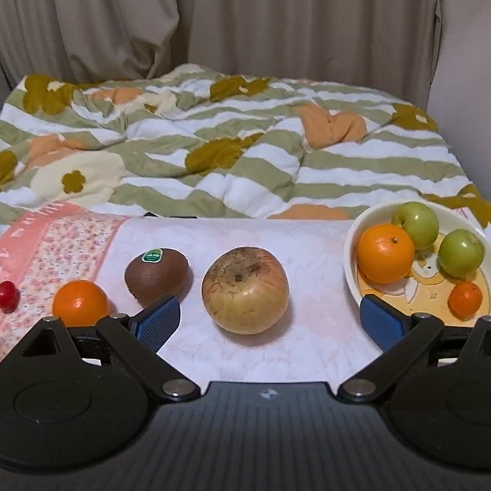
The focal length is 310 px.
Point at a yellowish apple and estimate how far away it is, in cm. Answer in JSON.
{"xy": [245, 290], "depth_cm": 22.7}
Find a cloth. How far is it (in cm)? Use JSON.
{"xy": [316, 326], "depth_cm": 26.7}
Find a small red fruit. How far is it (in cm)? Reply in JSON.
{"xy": [7, 295], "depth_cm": 24.5}
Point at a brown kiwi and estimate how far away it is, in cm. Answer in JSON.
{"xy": [157, 275], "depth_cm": 26.0}
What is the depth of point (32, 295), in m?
0.27
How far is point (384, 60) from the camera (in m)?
1.22
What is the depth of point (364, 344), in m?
0.25
